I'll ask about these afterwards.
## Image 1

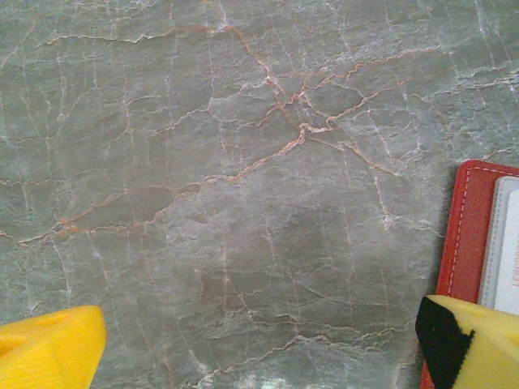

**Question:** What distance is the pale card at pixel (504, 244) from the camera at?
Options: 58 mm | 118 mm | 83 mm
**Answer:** 118 mm

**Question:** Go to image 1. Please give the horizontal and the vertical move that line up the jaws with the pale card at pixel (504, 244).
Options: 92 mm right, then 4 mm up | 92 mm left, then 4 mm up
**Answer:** 92 mm right, then 4 mm up

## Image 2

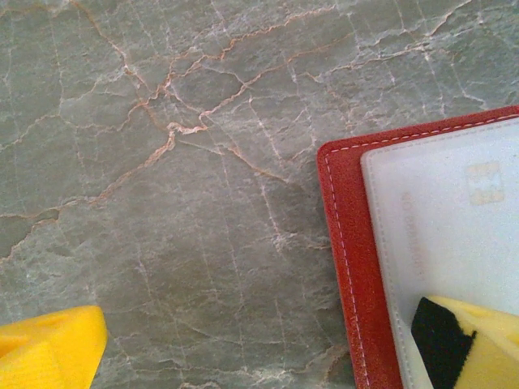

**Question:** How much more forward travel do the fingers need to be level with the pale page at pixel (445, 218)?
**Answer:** 12 mm.

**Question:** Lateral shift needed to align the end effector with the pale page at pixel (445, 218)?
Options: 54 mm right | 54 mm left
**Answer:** 54 mm right

